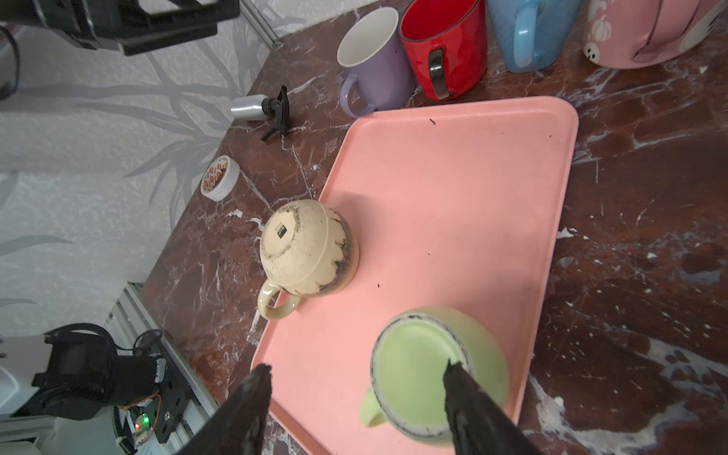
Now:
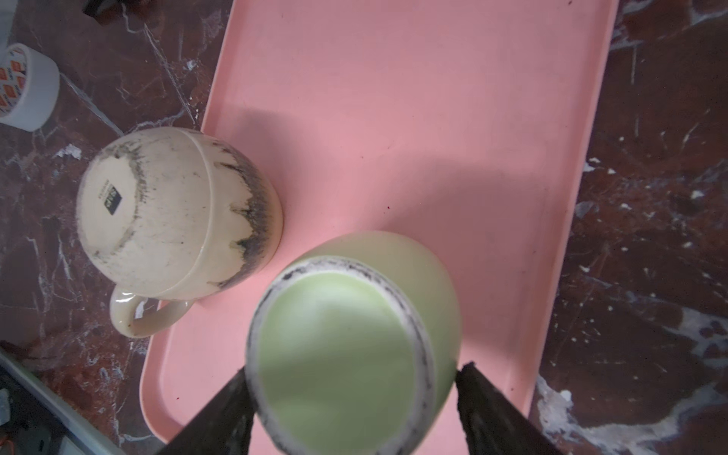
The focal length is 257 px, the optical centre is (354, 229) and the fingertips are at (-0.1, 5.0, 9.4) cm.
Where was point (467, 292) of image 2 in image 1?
[481, 314]
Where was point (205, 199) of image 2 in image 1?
[324, 234]
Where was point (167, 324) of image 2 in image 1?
[280, 316]
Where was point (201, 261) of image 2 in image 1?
[316, 267]
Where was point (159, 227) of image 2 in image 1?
[302, 245]
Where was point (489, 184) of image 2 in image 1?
[498, 241]
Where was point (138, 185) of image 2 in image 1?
[296, 224]
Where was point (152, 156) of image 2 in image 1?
[304, 211]
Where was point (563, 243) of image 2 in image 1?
[544, 280]
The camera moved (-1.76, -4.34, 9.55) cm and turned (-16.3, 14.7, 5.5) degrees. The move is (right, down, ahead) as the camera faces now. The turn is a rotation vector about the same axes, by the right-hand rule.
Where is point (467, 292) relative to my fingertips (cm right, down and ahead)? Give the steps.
Match in image 1: (481, 314)
Lens distortion: small
With the camera's turn undone = (481, 314) rotated by (16.3, -14.7, -5.5) degrees = (406, 226)
Shift in y = 226 − 292 = -66 px
Pixels from centre = 226 − 229 = -3 px
Depth = (focal length × move down − pixels from centre × move ahead) ÷ shift = (257 × (-4.34) − (-3) × 9.55) ÷ (-66) = (-1115.38 − (-28.65)) ÷ (-66) = -1086.73 ÷ (-66) = 16.5 cm
Right of the camera ≈ 7.3 cm
Down from the camera ≈ 3.8 cm
Offset = (right, down, depth) − fingertips = (7.3, 3.8, 16.5) − (-0.1, 5.0, 9.4) = (7.4, -1.2, 7.1) cm
If I closed now, would that point be between the fingertips? no
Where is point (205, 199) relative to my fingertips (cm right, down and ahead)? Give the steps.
Match in image 1: (324, 234)
Lens distortion: small
With the camera's turn undone = (324, 234) rotated by (16.3, -14.7, -5.5) degrees = (248, 163)
Shift in x = 248 − 205 = 43 px
Pixels from centre = 248 − 354 = -106 px
Depth = (focal length × move right − pixels from centre × move ahead) ÷ shift = (257 × (-1.76) − (-106) × 9.55) ÷ 43 = (-452.32 − (-1012.3)) ÷ 43 = 559.98 ÷ 43 = 13.0 cm
Right of the camera = (x − centre x) × depth ÷ focal length = (205 − 354) × 13.0 ÷ 257 = -7.5 cm
Down from the camera = (y − centre y) × depth ÷ focal length = (199 − 229) × 13.0 ÷ 257 = -1.5 cm
Offset = (right, down, depth) − fingertips = (-7.5, -1.5, 13.0) − (-0.1, 5.0, 9.4) = (-7.4, -6.5, 3.6) cm
If I closed now, would that point be between the fingertips? no
